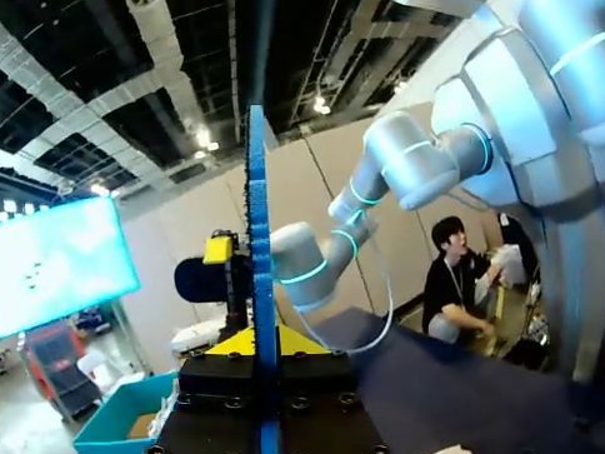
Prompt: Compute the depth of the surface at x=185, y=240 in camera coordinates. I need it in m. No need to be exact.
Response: 2.33 m.

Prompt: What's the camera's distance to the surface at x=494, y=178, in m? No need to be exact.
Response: 0.54 m.

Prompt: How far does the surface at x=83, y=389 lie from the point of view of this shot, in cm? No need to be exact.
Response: 176 cm.

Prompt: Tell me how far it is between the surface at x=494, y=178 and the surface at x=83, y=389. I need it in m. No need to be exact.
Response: 3.71 m.

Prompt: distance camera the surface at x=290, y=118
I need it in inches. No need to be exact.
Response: 279 in.

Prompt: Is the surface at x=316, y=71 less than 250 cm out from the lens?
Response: Nope.

